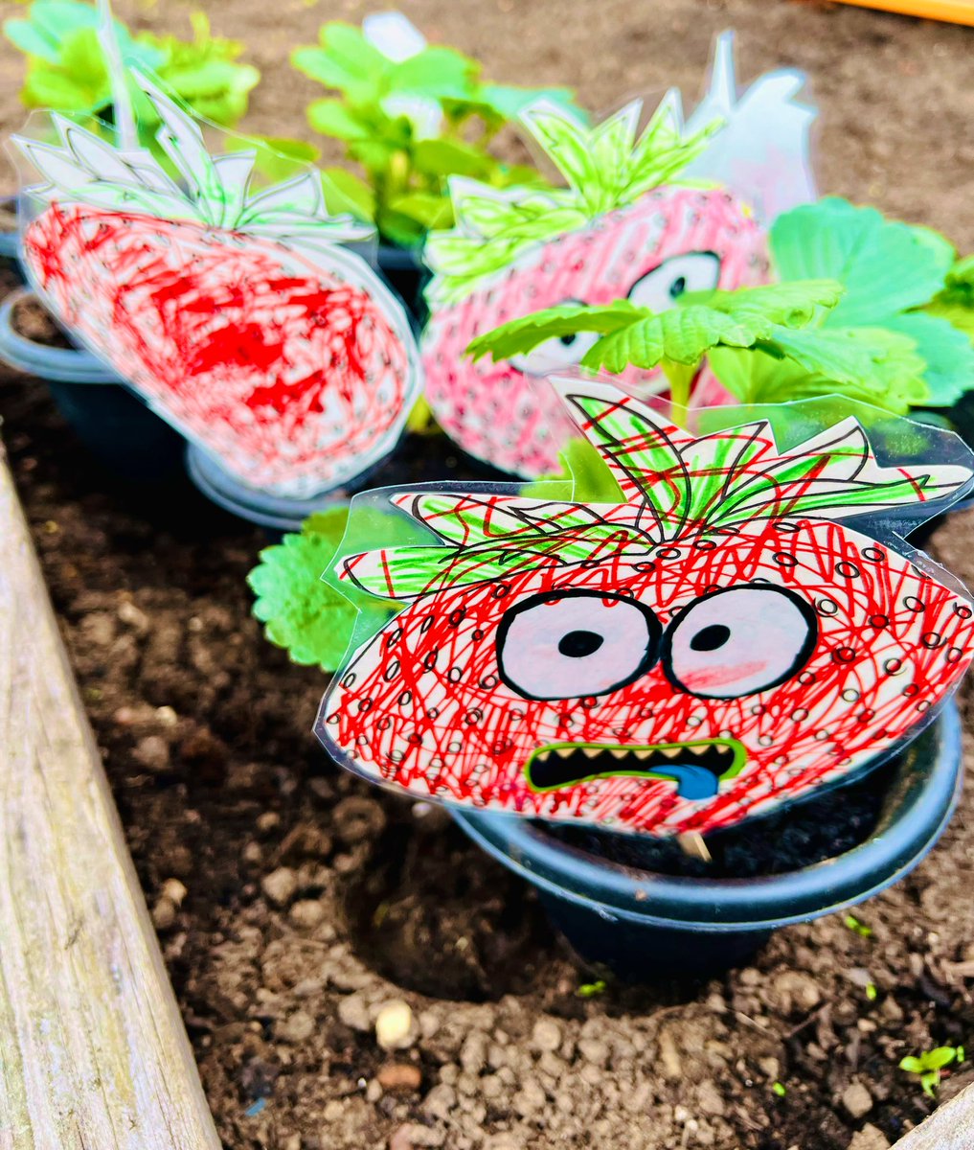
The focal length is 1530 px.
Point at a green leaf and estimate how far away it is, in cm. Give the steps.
Pixel: (859, 259)
Endpoints: (772, 231), (942, 282)
Apparent size = sqrt((942 - 772)^2 + (282 - 231)^2) = 177 px
Real size: about 5.6 cm
Depth = focal length * real size / apparent size = 1530 * 5.6 / 177 = 48.4 cm
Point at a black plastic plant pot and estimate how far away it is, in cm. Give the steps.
Pixel: (728, 907)
Endpoints: (549, 916), (949, 816)
Apparent size = sqrt((949 - 549)^2 + (916 - 816)^2) = 412 px
Real size: about 11.4 cm
Depth = focal length * real size / apparent size = 1530 * 11.4 / 412 = 42.3 cm
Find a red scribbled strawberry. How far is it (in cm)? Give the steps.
Pixel: (225, 303)
Endpoints: (18, 140), (391, 448)
Apparent size = sqrt((391 - 18)^2 + (448 - 140)^2) = 484 px
Real size: about 14.5 cm
Depth = focal length * real size / apparent size = 1530 * 14.5 / 484 = 45.8 cm
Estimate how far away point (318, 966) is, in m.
0.505
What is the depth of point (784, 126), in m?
0.512
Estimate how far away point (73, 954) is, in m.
0.448
